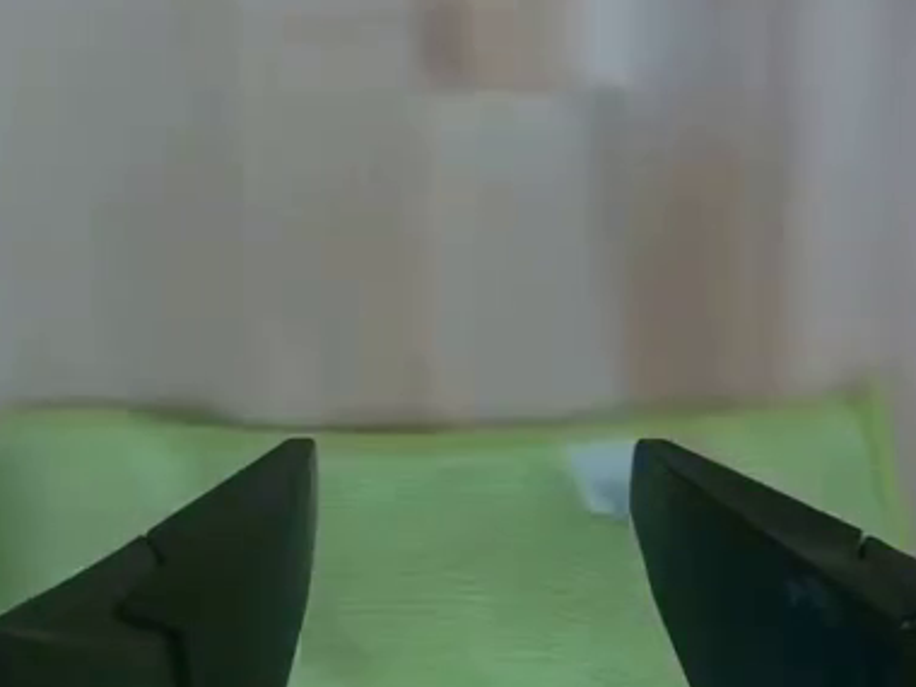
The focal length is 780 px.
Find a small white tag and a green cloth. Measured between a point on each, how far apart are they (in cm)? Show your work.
Small white tag: at (599, 459), depth ~ 19.0 cm
Green cloth: at (485, 649), depth ~ 20.0 cm
Gap across the image ~ 5.7 cm
Depth gap = 20.0 - 19.0 = 1.0 cm
Total distance = sqrt(gap across the image**2 + depth gap**2) = sqrt(5.7**2 + 1.0**2) = 5.8 cm
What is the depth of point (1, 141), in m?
0.178
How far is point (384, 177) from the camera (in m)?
0.177
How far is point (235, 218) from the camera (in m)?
0.181
